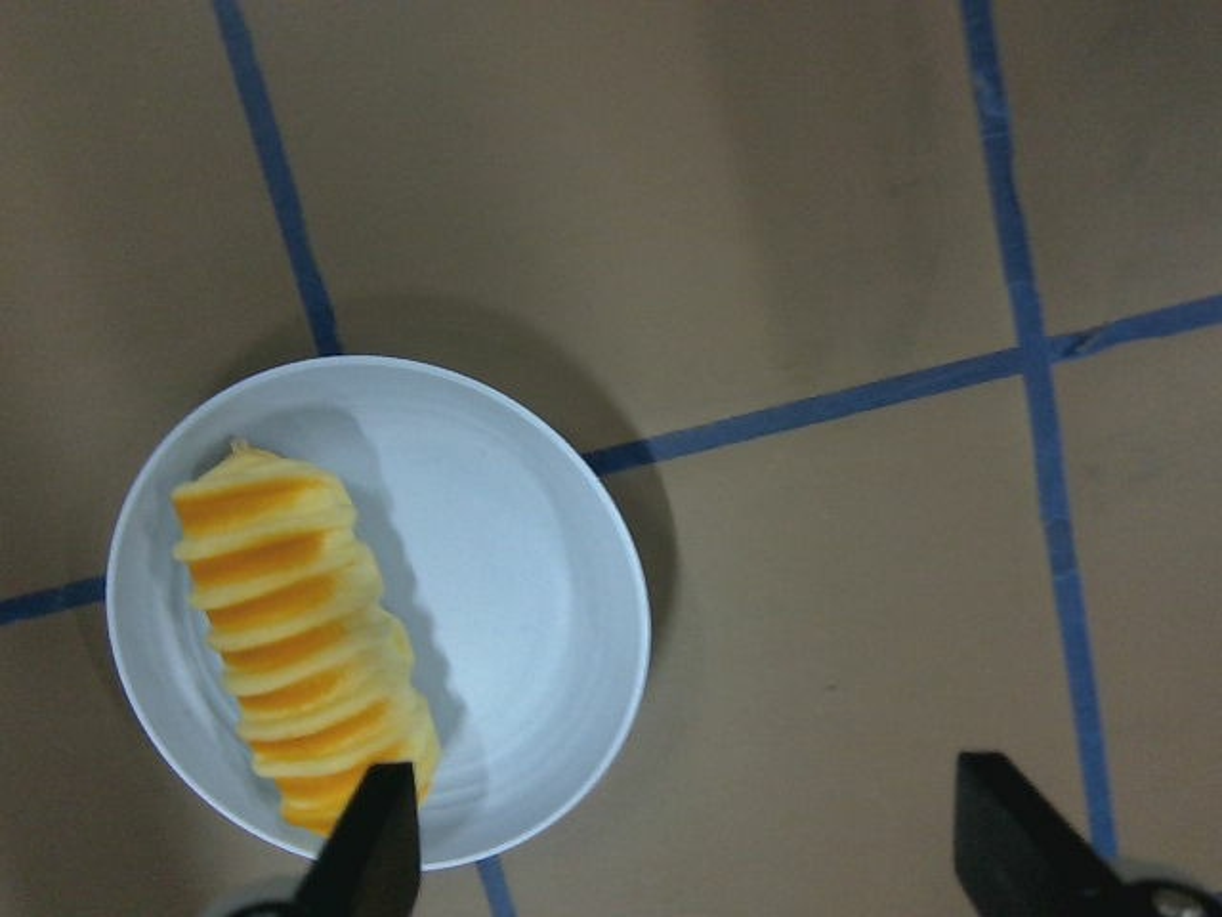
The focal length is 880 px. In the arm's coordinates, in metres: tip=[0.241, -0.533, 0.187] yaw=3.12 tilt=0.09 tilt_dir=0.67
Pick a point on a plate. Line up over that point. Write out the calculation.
Plate: pixel (499, 539)
Spot straight below the gripper: (679, 543)
Offset right in the picture ≈ -0.068 m
Offset up in the picture ≈ 0.003 m
Picture right, in the arm's axes = (cos(yaw), sin(yaw)) = (cos(3.12), sin(3.12)) = (-1.000, 0.022)
Picture up, in the arm's axes = (-sin(yaw), cos(yaw)) = (-0.022, -1.000)
Move = offset right × picture right + offset up × picture up = -0.068 × (-1.000, 0.022) + 0.003 × (-0.022, -1.000) = (0.068, -0.004) m
New position = tip + move = (0.241, -0.533) + (0.068, -0.004) = (0.309, -0.537) m
Length of the move = √(0.068² + (-0.004)²) = 0.068 m
Lined up to begin with (within 0.02 m)? 0.068 ≥ 0.02, so no
